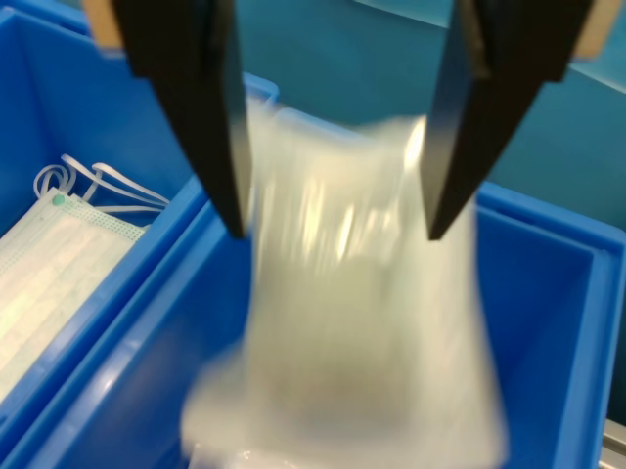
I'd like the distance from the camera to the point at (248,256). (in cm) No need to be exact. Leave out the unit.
25

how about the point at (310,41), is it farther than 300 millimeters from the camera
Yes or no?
yes

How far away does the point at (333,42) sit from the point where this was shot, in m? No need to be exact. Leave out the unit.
0.41

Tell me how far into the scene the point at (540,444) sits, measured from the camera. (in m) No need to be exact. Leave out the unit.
0.21

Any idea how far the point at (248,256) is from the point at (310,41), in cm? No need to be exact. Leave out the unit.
22

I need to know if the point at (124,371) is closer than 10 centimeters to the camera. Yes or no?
no

